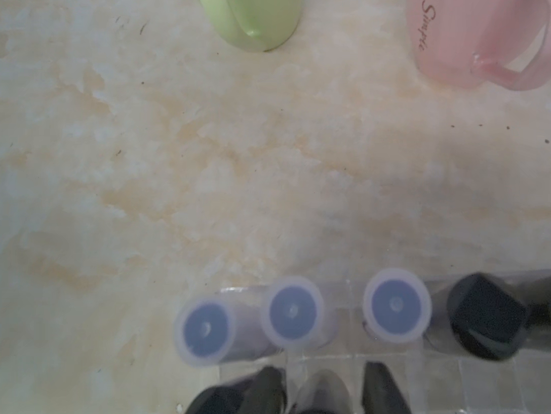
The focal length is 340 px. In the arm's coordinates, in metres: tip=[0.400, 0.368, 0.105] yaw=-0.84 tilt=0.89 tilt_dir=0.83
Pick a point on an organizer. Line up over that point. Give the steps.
Organizer: at (496, 406)
Where the gripper would land: (341, 359)
Gap right in the picture ≈ 0.073 m
Gap up in the picture ≈ -0.018 m
Picture right, in the arm's axes = (cos(yaw), sin(yaw)) = (cos(-0.84), sin(-0.84)) = (0.667, -0.745)
Picture up, in the arm's axes = (-sin(yaw), cos(yaw)) = (0.745, 0.667)
Move = gap right × picture right + gap up × picture up = 0.073 × (0.667, -0.745) + (-0.018) × (0.745, 0.667) = (0.035, -0.066) m
New position = tip + move = (0.400, 0.368) + (0.035, -0.066) = (0.435, 0.302) m
Length of the move = √(0.035² + (-0.066)²) = 0.075 m
Already lined up (within 0.02 m)? 0.075 ≥ 0.02, so no
